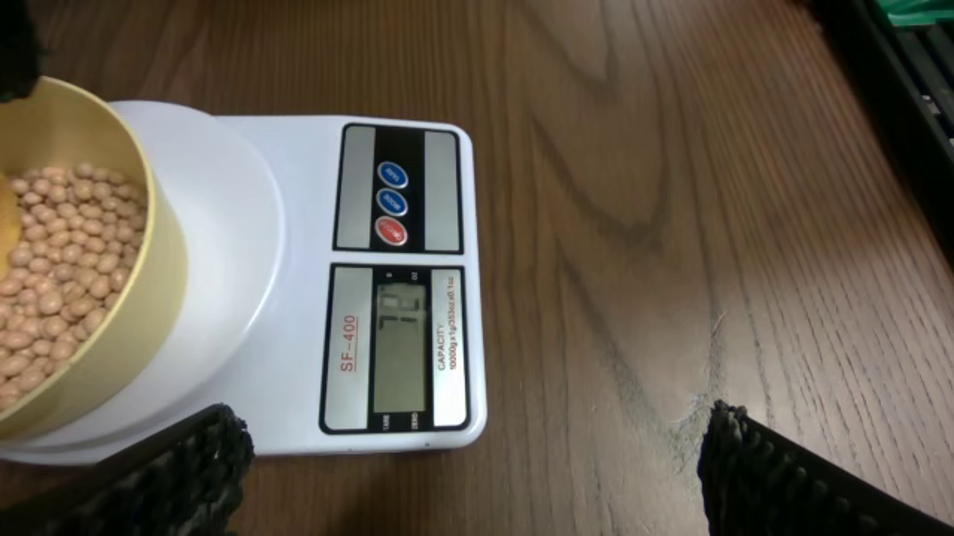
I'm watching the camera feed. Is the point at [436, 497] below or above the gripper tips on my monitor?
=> below
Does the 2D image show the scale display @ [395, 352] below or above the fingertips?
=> above
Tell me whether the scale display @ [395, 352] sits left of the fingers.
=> yes
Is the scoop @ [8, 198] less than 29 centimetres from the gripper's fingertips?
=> yes
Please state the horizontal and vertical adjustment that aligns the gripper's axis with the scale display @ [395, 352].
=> 3.3 centimetres to the left and 4.2 centimetres down
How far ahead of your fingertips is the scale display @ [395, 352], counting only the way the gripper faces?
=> approximately 8.6 centimetres
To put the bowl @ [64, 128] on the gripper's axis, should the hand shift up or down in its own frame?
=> up
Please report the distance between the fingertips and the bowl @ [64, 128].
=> approximately 18.8 centimetres
